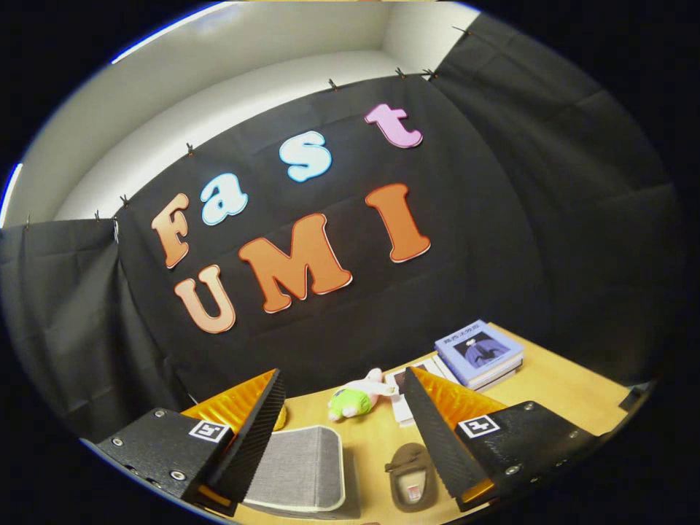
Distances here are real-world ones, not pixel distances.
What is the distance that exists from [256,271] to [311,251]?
0.23 m

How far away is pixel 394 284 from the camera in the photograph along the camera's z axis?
846 millimetres

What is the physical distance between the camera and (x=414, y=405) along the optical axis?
0.11 m

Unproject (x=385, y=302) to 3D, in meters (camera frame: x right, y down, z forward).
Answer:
(0.129, 0.164, 0.848)

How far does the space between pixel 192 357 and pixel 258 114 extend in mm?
1385

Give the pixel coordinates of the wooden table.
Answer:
(563, 394)

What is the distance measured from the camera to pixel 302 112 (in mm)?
867

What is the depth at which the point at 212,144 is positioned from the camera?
2.916 feet

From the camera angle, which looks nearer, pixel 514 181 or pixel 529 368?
pixel 529 368

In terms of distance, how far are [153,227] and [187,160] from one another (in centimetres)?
42.8

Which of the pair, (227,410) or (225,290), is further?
(225,290)

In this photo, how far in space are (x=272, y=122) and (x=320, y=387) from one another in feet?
4.41

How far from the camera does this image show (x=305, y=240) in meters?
0.86

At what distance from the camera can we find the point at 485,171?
2.680ft

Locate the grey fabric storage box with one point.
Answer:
[300, 470]

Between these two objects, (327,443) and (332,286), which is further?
(332,286)

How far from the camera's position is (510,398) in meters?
0.36

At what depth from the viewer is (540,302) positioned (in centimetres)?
79.6

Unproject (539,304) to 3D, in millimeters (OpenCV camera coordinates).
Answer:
(845, 200, 797)
